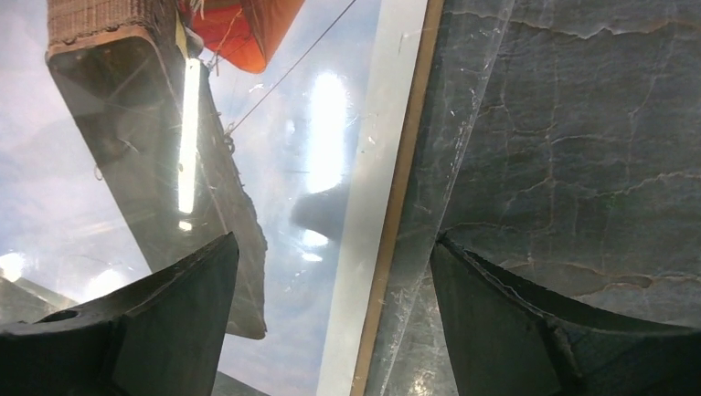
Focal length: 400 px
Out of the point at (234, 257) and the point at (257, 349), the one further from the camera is the point at (257, 349).
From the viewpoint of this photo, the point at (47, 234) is 9.3 inches away.
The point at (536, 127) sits 5.3 inches from the camera.
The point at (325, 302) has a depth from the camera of 6.9 inches.
